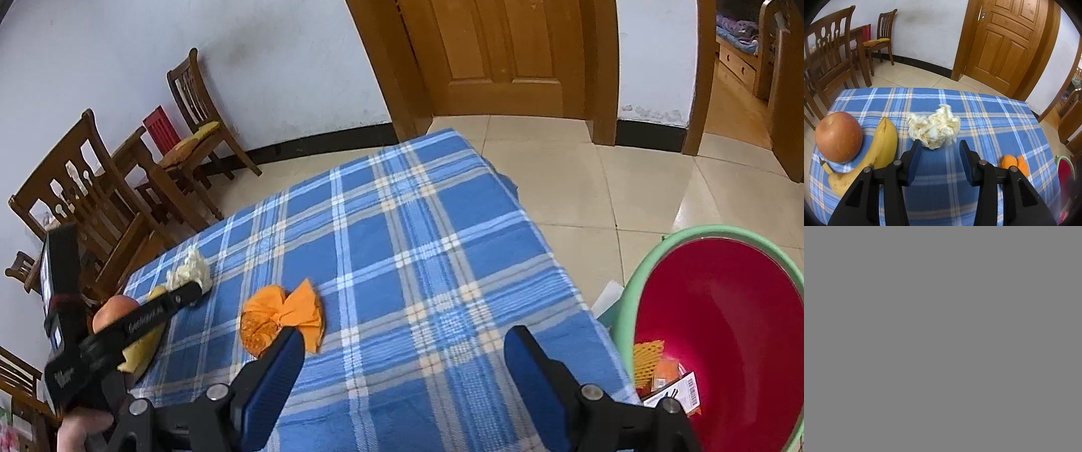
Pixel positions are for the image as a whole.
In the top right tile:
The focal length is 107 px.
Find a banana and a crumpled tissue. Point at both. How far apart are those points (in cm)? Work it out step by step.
Banana: pixel (880, 146), depth: about 10.1 cm
Crumpled tissue: pixel (934, 127), depth: about 12.4 cm
Offset across the image: about 6.3 cm
Depth offset = 12.4 - 10.1 = 2.3 cm
Total distance = sqrt(offset across the image^2 + depth offset^2) = sqrt(6.3^2 + 2.3^2) = 6.7 cm
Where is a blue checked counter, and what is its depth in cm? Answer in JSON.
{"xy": [986, 121], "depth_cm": 19.0}
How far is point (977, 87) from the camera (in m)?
1.291
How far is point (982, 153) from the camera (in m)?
0.148
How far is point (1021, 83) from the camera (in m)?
1.031
